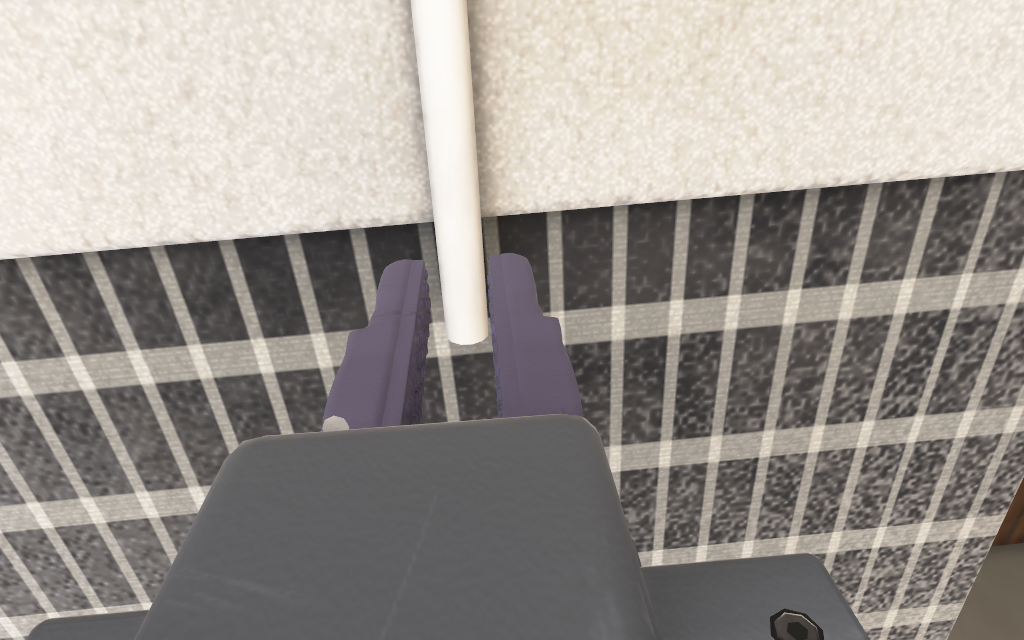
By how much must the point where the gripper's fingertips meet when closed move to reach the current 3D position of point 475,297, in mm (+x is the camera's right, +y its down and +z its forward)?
(2, 2, 42)

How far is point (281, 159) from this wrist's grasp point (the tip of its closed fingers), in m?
0.080

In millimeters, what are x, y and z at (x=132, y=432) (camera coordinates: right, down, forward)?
(-166, 49, 263)

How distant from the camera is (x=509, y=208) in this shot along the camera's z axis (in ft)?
0.692

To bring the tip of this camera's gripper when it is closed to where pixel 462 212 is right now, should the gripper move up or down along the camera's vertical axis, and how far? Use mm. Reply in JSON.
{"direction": "up", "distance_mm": 25}

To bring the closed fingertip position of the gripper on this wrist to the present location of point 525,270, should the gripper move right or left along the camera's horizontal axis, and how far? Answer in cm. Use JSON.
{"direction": "right", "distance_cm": 1.8}

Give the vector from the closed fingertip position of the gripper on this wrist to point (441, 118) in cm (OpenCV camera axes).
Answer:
(-0.6, -5.0, 1.1)

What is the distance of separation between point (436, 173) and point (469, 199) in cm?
1.3

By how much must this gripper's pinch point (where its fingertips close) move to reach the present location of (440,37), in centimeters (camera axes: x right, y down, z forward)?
(-0.5, -6.9, 0.1)

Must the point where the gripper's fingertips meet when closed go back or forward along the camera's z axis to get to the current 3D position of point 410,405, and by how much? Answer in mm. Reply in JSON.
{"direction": "back", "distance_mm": 58}

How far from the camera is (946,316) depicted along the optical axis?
0.860 feet

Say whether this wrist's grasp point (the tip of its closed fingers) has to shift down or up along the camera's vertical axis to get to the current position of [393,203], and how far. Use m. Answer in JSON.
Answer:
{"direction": "up", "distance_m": 0.030}

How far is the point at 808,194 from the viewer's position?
0.230 m

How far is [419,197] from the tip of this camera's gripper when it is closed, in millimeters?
53

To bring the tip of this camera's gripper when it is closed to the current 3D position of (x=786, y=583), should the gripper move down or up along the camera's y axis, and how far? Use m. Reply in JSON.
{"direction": "down", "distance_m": 0.037}

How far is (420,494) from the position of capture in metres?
0.043

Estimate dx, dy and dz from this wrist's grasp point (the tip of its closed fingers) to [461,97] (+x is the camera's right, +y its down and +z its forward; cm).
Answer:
(0.0, -5.6, 1.0)

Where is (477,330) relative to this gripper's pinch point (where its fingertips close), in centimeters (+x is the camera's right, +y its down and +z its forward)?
(0.2, 1.4, 4.9)

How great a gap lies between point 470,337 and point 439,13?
0.342 feet
